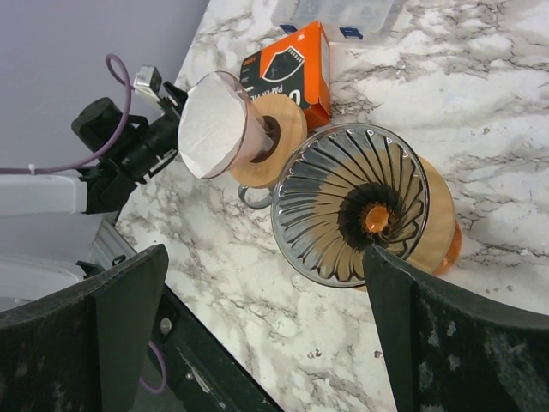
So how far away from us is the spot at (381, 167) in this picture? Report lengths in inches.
9.4 in
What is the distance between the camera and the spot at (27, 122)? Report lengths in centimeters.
65.5 cm
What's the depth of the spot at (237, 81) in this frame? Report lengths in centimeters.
33.0 cm
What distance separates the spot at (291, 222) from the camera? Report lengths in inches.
9.9 in
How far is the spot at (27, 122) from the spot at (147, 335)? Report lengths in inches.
28.4 in
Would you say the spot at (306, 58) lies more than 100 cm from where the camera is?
no
